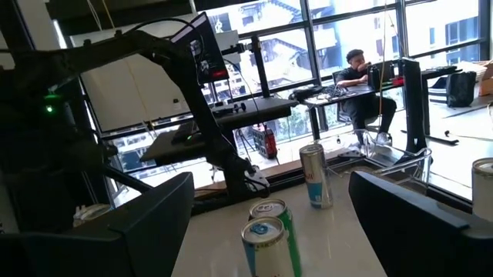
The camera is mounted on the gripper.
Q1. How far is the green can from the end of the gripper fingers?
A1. 0.269 m

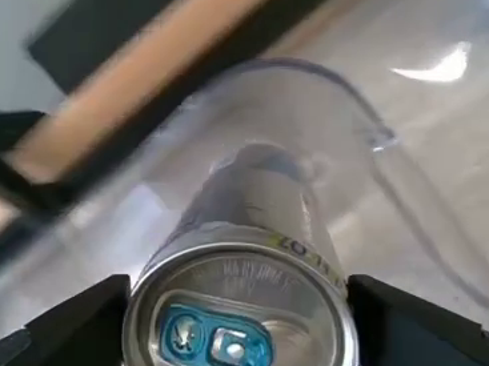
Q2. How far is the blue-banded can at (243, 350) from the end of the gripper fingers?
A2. 0.023 m

